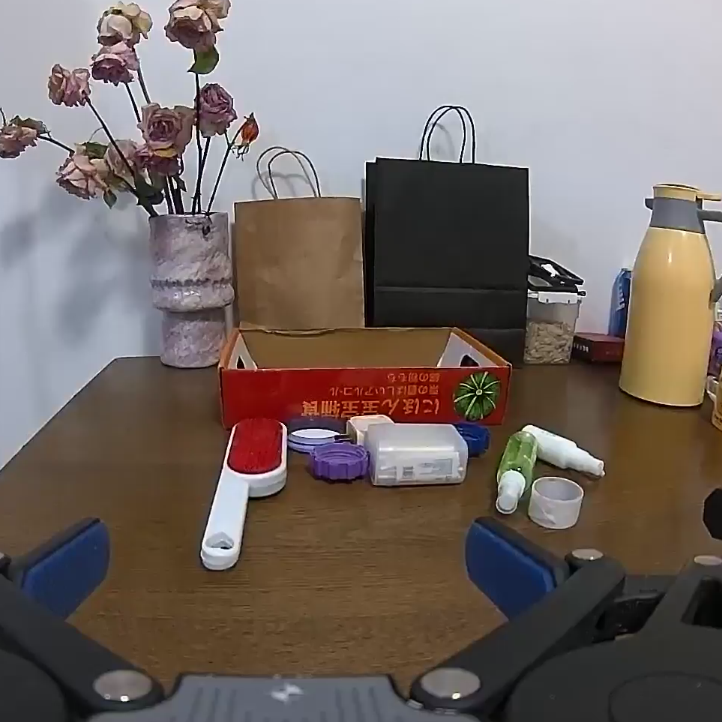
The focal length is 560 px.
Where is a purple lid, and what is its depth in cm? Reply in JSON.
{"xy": [338, 461], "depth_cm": 49.0}
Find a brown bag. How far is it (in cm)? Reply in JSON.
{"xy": [298, 262], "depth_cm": 87.8}
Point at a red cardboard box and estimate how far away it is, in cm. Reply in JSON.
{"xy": [358, 394], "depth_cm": 60.9}
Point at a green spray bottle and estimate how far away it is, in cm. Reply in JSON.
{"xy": [514, 465], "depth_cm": 46.2}
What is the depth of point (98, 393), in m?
0.76
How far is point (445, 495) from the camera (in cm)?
46.7
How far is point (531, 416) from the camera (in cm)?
65.0
